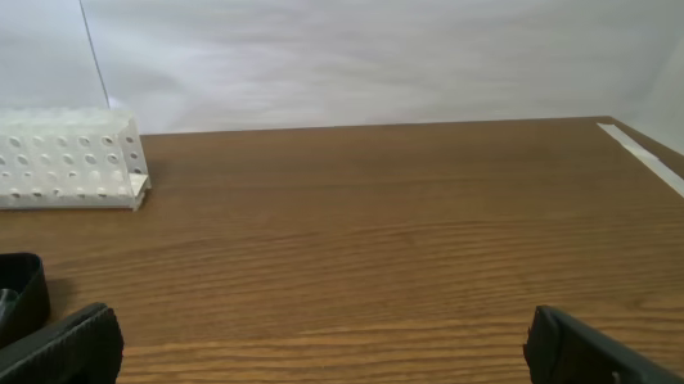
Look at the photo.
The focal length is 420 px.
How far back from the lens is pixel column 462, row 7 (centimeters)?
About 57.5 cm.
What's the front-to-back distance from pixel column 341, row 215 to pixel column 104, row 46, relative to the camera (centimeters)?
Just about 8.8 cm.
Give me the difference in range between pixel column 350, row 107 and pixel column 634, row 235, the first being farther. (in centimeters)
By about 19.9 cm.
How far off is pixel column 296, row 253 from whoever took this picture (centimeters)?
I'd estimate 38.6 cm.
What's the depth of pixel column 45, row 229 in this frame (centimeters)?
I'd estimate 40.0 cm.
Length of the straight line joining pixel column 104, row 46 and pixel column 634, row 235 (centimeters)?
About 65.0 cm apart.
